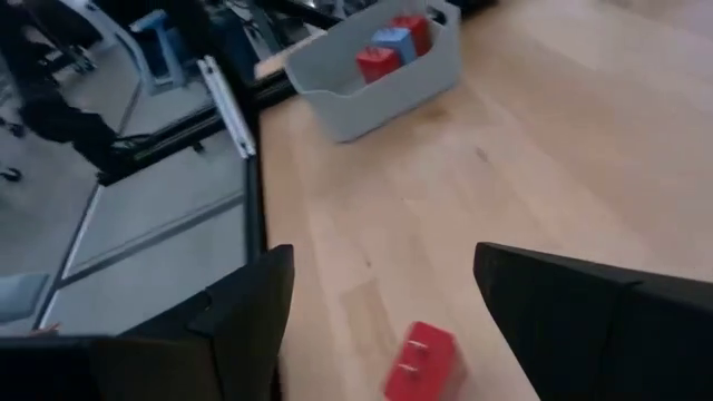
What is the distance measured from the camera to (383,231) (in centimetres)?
33.6

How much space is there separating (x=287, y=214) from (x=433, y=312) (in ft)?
0.65

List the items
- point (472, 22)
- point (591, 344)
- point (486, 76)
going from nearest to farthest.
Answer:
point (591, 344) < point (486, 76) < point (472, 22)

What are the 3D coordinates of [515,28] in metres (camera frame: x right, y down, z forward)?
(0.211, -0.225, 0.473)

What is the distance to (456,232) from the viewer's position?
30.8cm

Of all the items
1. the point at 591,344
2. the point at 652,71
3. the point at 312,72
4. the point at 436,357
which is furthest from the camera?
the point at 312,72

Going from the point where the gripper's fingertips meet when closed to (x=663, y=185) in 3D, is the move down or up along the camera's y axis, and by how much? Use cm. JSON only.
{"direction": "up", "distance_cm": 2.9}

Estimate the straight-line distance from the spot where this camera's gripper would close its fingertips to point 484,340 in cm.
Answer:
17.4

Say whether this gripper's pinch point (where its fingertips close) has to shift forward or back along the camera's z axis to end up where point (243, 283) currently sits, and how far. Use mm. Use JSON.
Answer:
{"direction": "back", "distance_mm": 32}

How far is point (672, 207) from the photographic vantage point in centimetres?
25.7

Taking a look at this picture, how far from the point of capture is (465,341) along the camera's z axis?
24.9cm

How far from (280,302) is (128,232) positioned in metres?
1.98

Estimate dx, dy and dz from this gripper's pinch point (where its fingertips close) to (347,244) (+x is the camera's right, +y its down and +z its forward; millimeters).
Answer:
(-18, 24, 233)

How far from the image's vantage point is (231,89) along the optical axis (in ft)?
1.72

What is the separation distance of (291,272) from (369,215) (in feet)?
0.83

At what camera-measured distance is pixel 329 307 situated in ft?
1.00

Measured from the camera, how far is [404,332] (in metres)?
0.27

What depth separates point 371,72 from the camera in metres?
0.45

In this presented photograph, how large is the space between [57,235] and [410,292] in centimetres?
270.1

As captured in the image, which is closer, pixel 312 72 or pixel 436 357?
pixel 436 357

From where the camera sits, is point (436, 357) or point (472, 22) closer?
point (436, 357)

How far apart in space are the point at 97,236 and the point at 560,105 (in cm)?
212.6

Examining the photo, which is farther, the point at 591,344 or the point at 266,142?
the point at 266,142

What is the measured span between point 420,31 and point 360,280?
329mm

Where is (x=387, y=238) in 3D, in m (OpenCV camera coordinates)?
(0.029, 0.036, 0.330)

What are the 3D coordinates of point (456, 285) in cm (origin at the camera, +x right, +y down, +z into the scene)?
(7.8, 6.6, 27.8)

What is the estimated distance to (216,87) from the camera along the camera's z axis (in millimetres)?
508
